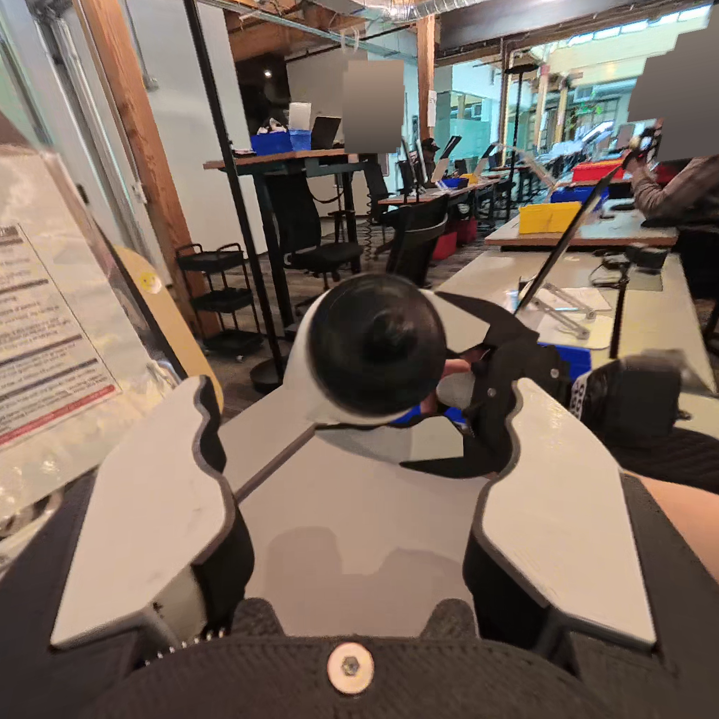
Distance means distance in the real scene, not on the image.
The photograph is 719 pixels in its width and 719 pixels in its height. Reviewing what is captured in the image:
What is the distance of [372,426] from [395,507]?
30.4cm

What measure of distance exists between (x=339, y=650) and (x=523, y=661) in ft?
0.079

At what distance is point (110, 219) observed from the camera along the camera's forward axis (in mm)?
3786

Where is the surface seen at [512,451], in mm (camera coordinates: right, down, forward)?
(37, 22, 90)

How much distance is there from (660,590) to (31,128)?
183.96 inches

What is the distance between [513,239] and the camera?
1.875 m

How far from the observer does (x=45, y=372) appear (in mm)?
368

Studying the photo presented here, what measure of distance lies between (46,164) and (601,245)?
1.922 metres

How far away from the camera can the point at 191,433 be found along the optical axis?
0.308ft

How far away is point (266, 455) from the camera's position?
0.616 meters

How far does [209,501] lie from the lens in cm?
7.5

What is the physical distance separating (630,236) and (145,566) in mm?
2059

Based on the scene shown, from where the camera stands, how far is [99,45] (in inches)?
96.78

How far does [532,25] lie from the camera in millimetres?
5285

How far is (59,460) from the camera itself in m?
0.358

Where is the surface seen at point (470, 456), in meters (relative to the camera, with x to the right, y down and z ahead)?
(0.069, 0.062, 0.234)

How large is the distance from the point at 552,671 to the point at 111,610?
0.207ft

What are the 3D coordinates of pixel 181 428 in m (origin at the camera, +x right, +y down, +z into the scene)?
(-0.044, 0.018, 0.096)
